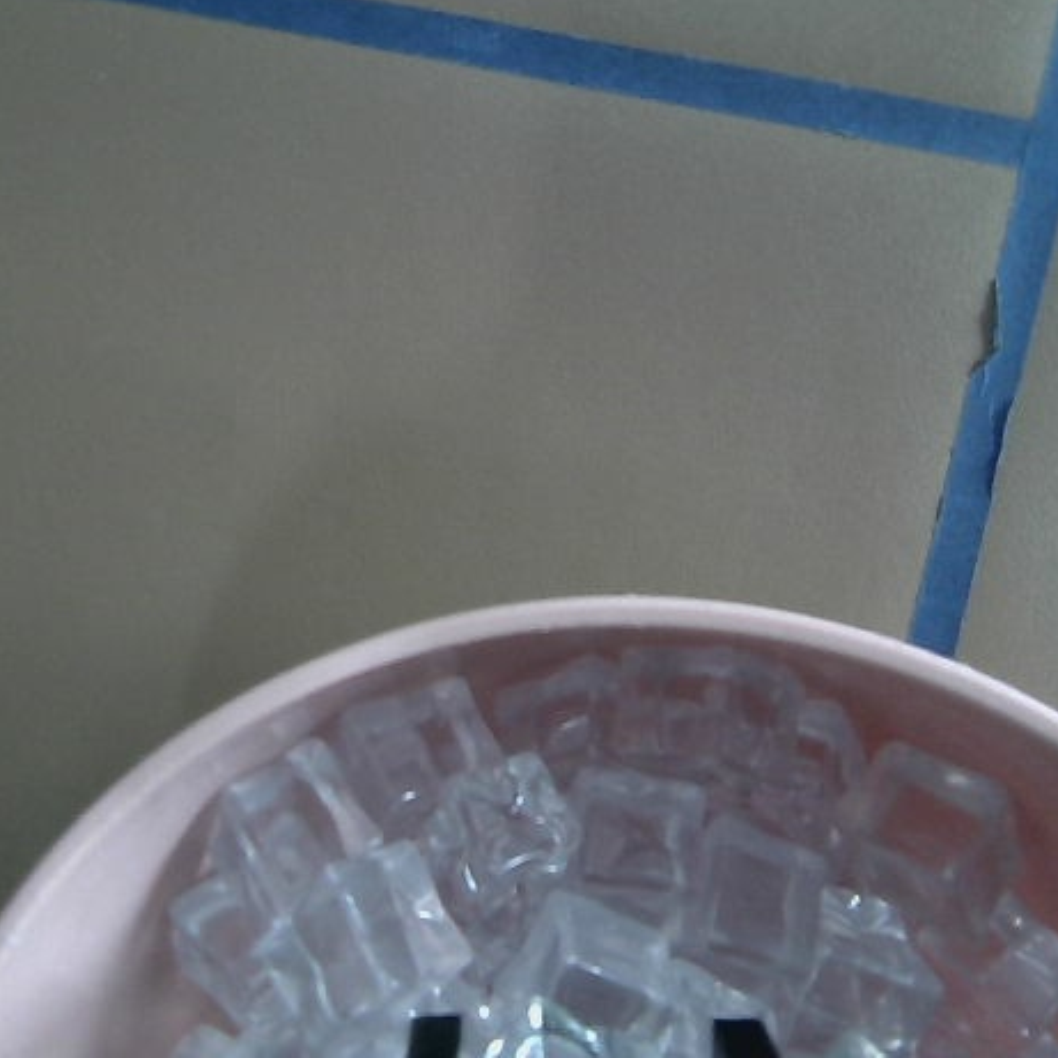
What does the ice @ x=639, y=818 measure across? Answer: I'd put it at 0.019 m.
Camera distance of the large round pink bowl? Answer: 0.166 m from the camera.
